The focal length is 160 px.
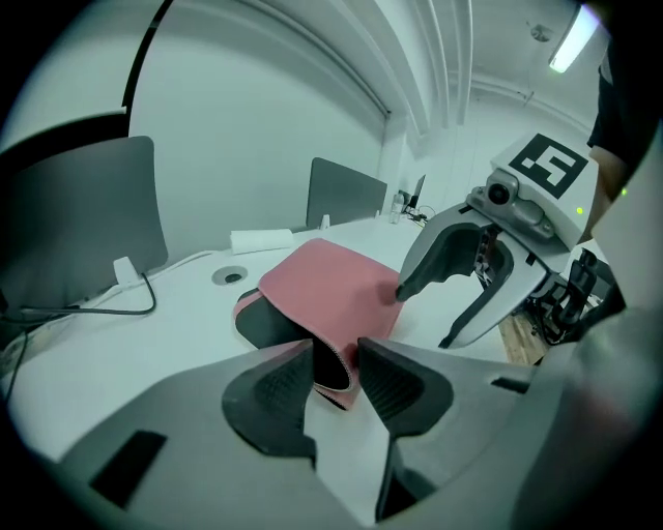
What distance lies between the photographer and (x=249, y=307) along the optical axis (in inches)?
7.40

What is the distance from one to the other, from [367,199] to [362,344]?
882mm

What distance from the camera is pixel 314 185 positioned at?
486 mm

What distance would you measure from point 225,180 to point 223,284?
0.462 m

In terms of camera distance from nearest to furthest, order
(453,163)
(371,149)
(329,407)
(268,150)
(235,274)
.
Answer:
(329,407) < (235,274) < (268,150) < (371,149) < (453,163)

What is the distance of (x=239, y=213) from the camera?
569mm

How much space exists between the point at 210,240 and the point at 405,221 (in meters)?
1.227

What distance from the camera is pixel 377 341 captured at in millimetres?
100

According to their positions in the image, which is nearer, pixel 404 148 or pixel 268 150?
pixel 268 150

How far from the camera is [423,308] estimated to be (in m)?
0.247

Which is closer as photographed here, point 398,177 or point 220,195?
point 220,195

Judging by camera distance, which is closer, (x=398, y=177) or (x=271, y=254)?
(x=271, y=254)

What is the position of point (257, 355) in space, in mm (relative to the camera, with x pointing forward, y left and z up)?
(78, 44, -54)

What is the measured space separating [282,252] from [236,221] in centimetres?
35.8

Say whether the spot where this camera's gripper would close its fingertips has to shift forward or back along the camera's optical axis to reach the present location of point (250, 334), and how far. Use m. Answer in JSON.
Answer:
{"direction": "forward", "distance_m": 0.050}

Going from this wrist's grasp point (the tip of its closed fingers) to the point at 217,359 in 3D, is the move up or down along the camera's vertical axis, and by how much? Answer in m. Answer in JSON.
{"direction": "down", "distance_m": 0.051}

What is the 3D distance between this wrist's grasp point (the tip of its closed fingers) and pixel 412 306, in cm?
19.2

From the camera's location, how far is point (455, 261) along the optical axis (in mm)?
141

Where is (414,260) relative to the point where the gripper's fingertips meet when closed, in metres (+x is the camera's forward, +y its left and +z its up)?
(0.021, -0.065, 0.056)

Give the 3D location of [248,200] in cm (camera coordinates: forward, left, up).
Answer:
(57.7, 35.2, 25.9)

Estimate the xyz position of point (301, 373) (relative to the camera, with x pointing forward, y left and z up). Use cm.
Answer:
(8.6, 2.0, -7.0)

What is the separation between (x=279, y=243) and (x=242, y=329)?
0.256 m

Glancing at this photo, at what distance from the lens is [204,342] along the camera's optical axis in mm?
142

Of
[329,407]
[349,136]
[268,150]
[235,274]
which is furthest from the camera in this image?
[349,136]

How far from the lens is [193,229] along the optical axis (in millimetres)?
439

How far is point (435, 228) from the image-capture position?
0.130 m

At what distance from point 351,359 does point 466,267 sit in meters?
0.149
